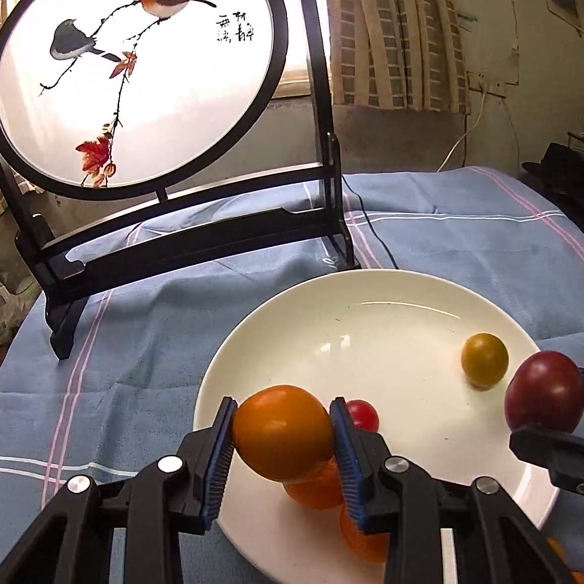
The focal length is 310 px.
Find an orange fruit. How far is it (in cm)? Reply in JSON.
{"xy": [282, 427], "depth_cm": 9.5}
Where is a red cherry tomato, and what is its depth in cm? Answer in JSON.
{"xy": [363, 413], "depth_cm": 17.6}
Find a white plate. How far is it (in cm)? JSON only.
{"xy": [380, 336], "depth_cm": 24.4}
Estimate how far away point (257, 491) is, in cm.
16.7
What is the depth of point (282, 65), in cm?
20.4
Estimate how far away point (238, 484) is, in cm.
16.5
